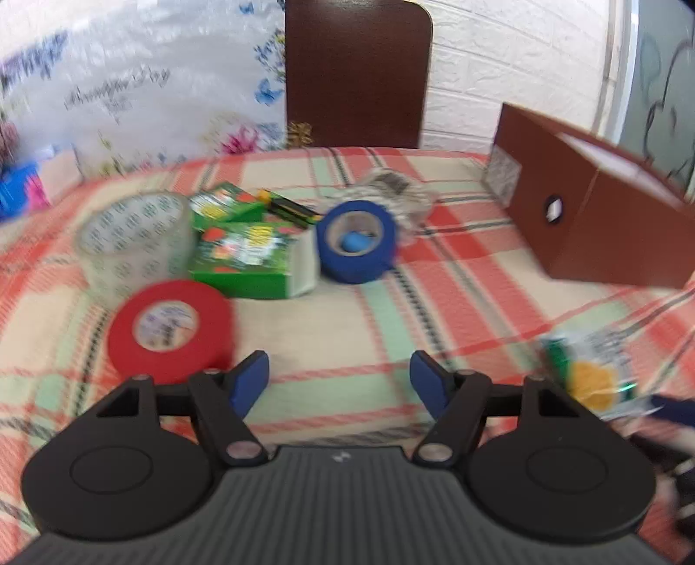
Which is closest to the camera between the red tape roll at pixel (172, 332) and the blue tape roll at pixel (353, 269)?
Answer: The red tape roll
